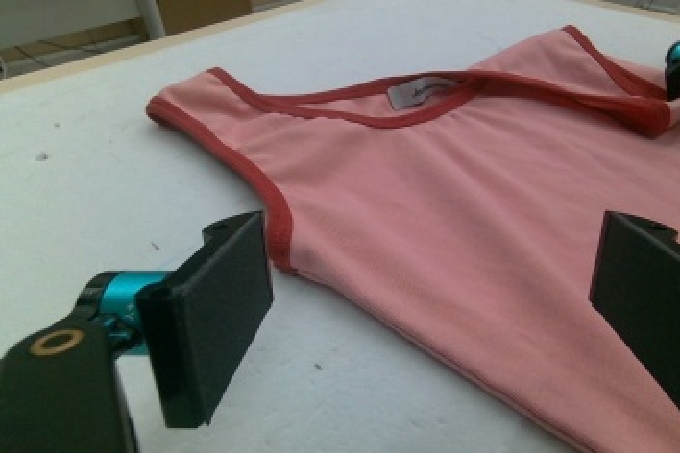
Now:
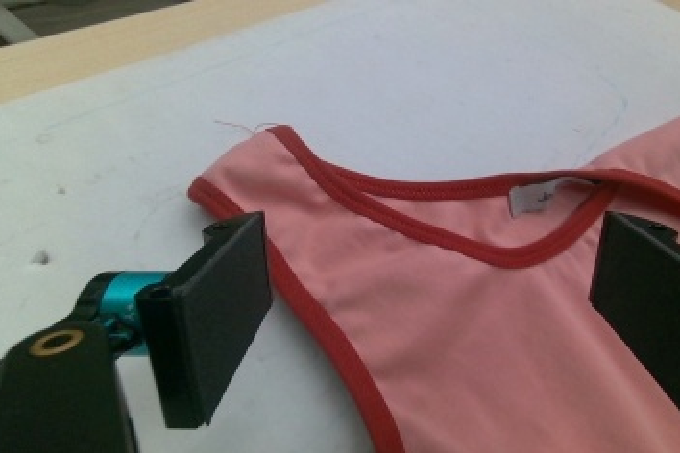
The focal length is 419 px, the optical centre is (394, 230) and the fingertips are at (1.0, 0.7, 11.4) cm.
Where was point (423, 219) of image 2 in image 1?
[318, 108]
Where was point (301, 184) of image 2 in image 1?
[227, 97]
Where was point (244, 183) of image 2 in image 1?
[185, 96]
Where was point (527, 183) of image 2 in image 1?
[400, 83]
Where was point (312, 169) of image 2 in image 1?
[236, 89]
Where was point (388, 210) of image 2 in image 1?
[293, 107]
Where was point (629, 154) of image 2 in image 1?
[486, 62]
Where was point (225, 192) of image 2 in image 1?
[172, 102]
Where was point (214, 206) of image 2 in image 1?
[164, 111]
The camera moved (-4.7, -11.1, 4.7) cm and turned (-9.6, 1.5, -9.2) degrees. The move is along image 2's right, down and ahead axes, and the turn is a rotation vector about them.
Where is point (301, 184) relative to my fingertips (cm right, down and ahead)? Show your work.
Same point in image 1: (227, 97)
Lens distortion: small
Without the rotation = (227, 97) rotated by (9.6, -1.5, 9.2) degrees = (232, -16)
Disparity in y = -16 − 184 = -200 px
Pixels from centre = -16 − 230 = -246 px
Depth = (focal length × move down − pixels from centre × move ahead) ÷ disparity = (419 × (-11.1) − (-246) × 4.7) ÷ (-200) = (-4650.9 − (-1156.2)) ÷ (-200) = -3494.7 ÷ (-200) = 17.5 cm
Right of the camera = (x − centre x) × depth ÷ focal length = (301 − 394) × 17.5 ÷ 419 = -3.9 cm
Down from the camera = (y − centre y) × depth ÷ focal length = (184 − 230) × 17.5 ÷ 419 = -1.9 cm
Offset = (right, down, depth) − fingertips = (-3.9, -1.9, 17.5) − (1.0, 0.7, 11.4) = (-4.9, -2.6, 6.1) cm
Would the fingertips close on that exact spot? no
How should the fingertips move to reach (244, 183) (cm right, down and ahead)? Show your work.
Same point in image 1: (185, 96)
Lens distortion: small
Without the rotation = (185, 96) rotated by (9.6, -1.5, 9.2) degrees = (186, -26)
Disparity in y = -26 − 183 = -209 px
Pixels from centre = -26 − 230 = -256 px
Depth = (focal length × move down − pixels from centre × move ahead) ÷ disparity = (419 × (-11.1) − (-256) × 4.7) ÷ (-209) = (-4650.9 − (-1203.2)) ÷ (-209) = -3447.7 ÷ (-209) = 16.5 cm
Right of the camera = (x − centre x) × depth ÷ focal length = (244 − 394) × 16.5 ÷ 419 = -5.9 cm
Down from the camera = (y − centre y) × depth ÷ focal length = (183 − 230) × 16.5 ÷ 419 = -1.9 cm
Offset = (right, down, depth) − fingertips = (-5.9, -1.9, 16.5) − (1.0, 0.7, 11.4) = (-6.9, -2.6, 5.1) cm
Would the fingertips close on that exact spot? no
